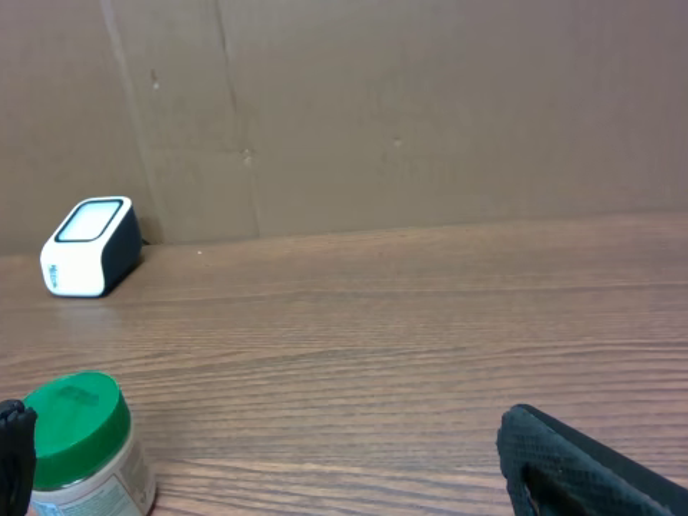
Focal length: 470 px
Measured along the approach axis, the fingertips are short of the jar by 102 millimetres.
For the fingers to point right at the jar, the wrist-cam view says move down.
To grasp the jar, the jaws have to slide left.
